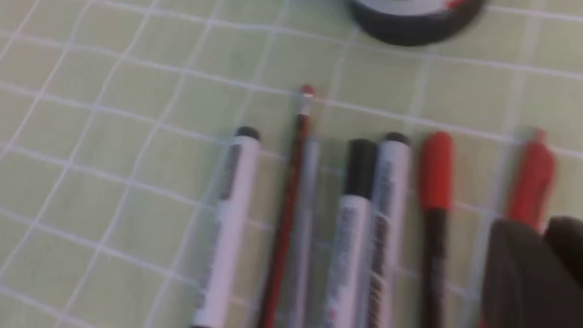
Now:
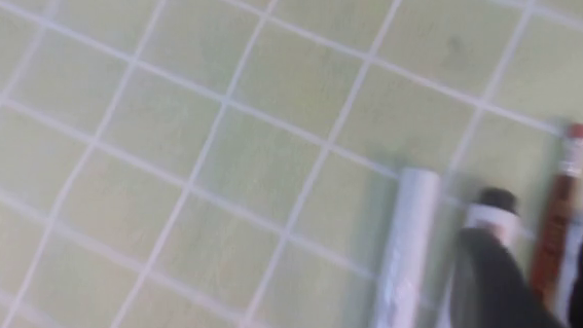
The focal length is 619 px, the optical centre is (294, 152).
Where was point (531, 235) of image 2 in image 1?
[280, 158]
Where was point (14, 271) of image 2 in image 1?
out of view
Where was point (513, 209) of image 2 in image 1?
[265, 140]
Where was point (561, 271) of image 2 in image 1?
on the gripper
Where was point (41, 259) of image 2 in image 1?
out of view
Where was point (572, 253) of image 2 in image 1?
on the gripper
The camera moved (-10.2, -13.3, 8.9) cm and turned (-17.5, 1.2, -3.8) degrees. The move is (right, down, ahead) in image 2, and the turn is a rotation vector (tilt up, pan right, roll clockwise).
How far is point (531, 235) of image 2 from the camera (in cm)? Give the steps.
In image 1: (280, 158)
Lens distortion: small
With the camera's turn undone = (280, 158) rotated by (17.5, -1.2, 3.8) degrees = (272, -38)
Shift in y = -38 - 235 = -273 px
Pixels from centre = -38 - 152 = -190 px
Depth = (focal length · move down - pixels from centre · move ahead) / shift = (619 · (-13.3) - (-190) · 8.9) / (-273) = (-8232.7 - (-1691)) / (-273) = -6541.7 / (-273) = 24.0 cm
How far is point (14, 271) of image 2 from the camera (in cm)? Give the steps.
In image 1: out of view, so can't triangulate
Depth by eye ≈ 28.3 cm
